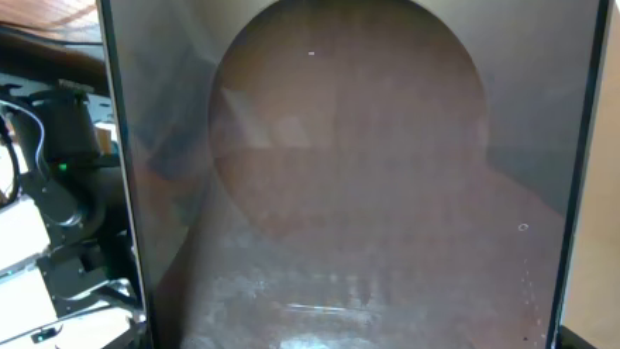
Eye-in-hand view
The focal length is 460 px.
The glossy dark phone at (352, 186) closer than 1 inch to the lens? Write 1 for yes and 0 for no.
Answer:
0
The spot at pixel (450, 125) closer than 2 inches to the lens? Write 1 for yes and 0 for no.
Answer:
0
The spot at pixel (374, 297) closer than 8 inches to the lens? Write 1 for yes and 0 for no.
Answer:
1
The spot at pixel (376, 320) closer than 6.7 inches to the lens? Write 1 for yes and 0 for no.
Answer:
1
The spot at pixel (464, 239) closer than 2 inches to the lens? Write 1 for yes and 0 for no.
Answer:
0
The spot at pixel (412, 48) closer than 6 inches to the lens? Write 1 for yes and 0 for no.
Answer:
1
